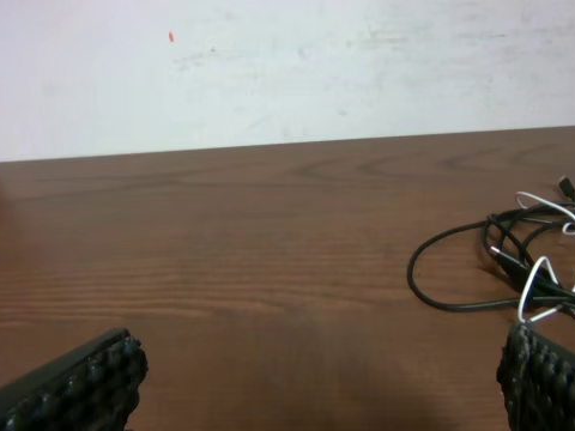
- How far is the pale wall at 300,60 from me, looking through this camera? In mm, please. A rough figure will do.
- about 549 mm
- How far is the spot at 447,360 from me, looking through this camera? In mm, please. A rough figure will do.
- about 265 mm
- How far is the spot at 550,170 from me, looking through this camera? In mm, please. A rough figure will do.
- about 460 mm
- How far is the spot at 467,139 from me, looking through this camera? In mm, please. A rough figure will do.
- about 561 mm
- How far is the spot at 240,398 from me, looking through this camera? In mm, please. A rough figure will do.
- about 265 mm
